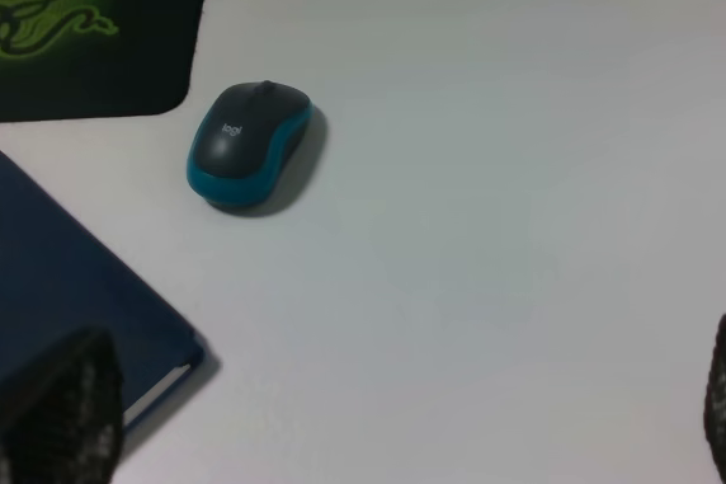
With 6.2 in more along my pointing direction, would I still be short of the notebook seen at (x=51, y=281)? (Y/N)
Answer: Y
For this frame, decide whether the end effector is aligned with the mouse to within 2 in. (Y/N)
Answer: N
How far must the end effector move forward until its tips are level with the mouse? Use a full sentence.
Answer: The approach-axis offset between the TCP and the mouse is 12 in.
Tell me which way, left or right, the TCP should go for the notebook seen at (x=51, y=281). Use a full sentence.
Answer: To bring the tool in line with the notebook seen at (x=51, y=281), nudge it left.
